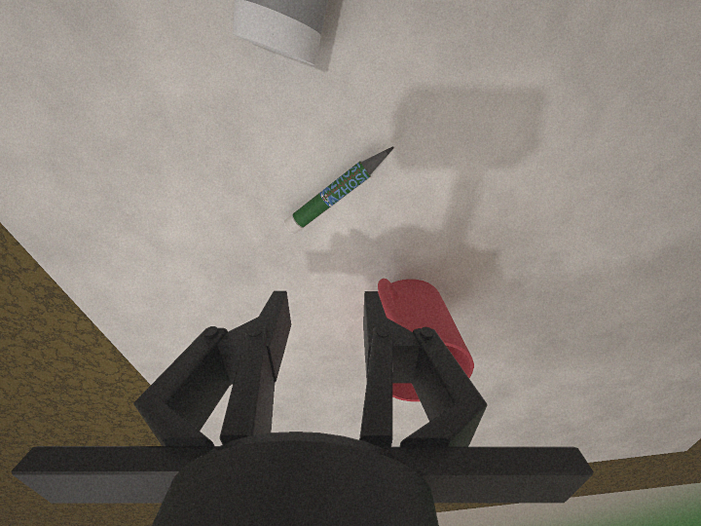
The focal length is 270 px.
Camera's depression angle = 57°
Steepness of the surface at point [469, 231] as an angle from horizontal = 0°
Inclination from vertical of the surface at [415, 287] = 0°
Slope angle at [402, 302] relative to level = 90°
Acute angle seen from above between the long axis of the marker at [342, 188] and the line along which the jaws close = 37°
